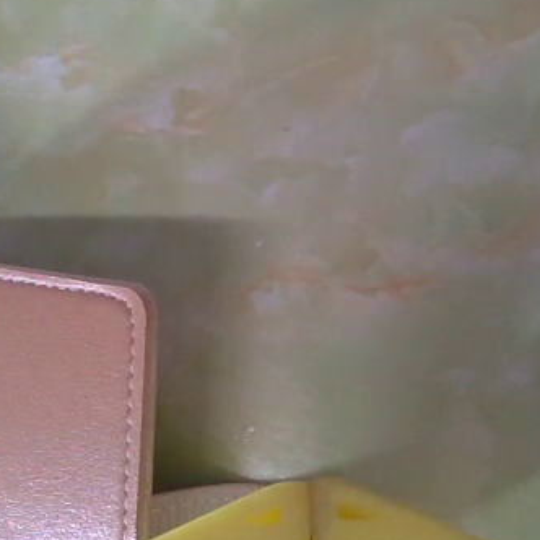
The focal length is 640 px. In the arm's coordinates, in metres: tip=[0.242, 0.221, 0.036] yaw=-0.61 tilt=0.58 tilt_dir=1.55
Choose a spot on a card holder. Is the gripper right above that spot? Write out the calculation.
Card holder: pixel (5, 472)
Where the gripper would land: (355, 465)
Offset right in the picture ≈ -0.066 m
Offset up in the picture ≈ -0.002 m
Picture right, in the arm's axes = (cos(yaw), sin(yaw)) = (cos(-0.61), sin(-0.61)) = (0.820, -0.573)
Picture up, in the arm's axes = (-sin(yaw), cos(yaw)) = (0.573, 0.820)
Move = offset right × picture right + offset up × picture up = -0.066 × (0.820, -0.573) + (-0.002) × (0.573, 0.820) = (-0.055, 0.036) m
Goal = tip + move = (0.242, 0.221) + (-0.055, 0.036) = (0.187, 0.257) m
Distance to move = √((-0.055)² + 0.036²) = 0.066 m
Lined up (within 0.02 m)? 0.066 ≥ 0.02, so no
